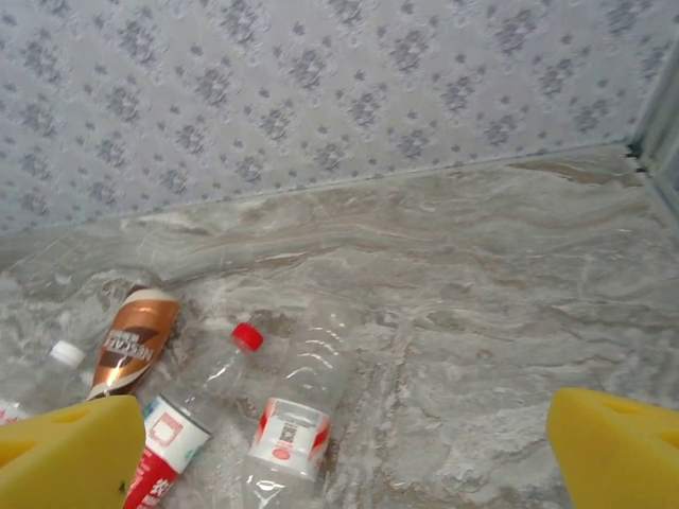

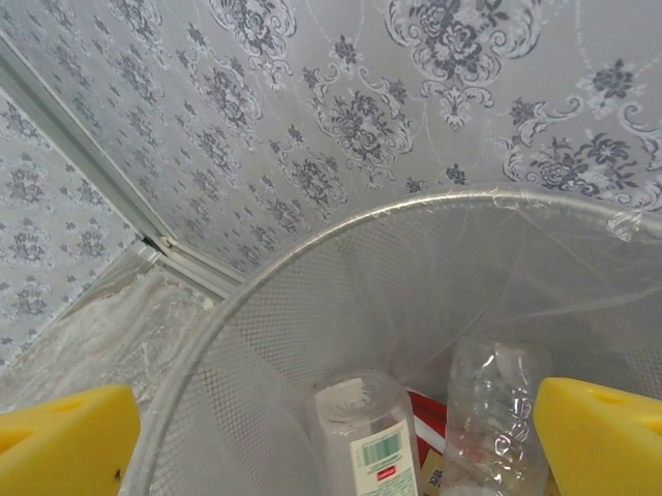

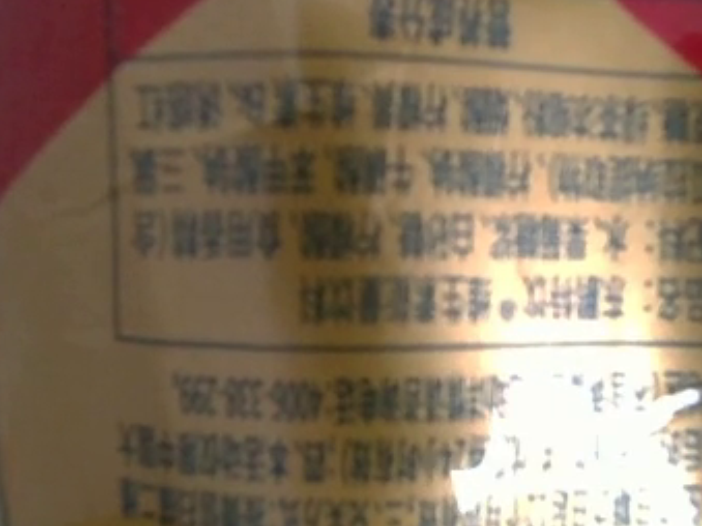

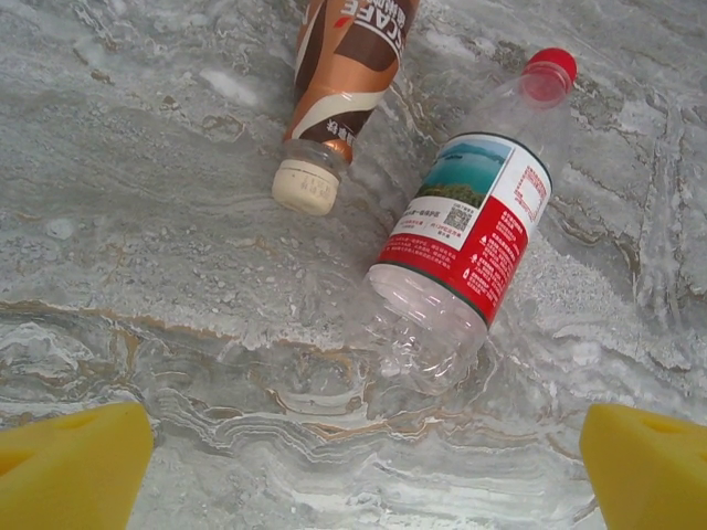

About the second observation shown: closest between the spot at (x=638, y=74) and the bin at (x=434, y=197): the spot at (x=638, y=74)
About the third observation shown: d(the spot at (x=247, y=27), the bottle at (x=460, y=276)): 1.9 cm
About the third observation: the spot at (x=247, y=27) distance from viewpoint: 4.6 cm
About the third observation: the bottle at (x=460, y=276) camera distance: 4.7 cm
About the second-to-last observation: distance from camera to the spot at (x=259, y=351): 4.8 cm
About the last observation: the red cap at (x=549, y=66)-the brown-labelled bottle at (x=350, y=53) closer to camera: the brown-labelled bottle
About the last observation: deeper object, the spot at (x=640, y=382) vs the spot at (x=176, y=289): the spot at (x=640, y=382)
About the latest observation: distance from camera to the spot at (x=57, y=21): 22.0 cm
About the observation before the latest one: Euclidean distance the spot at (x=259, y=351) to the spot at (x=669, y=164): 2.7 cm
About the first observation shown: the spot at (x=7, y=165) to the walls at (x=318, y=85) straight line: 45.1 cm
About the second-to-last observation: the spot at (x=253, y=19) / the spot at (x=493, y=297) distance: 2.1 cm
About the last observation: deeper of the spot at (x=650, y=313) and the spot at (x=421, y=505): the spot at (x=650, y=313)
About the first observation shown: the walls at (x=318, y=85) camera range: 49.1 cm
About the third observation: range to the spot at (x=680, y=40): 4.6 cm
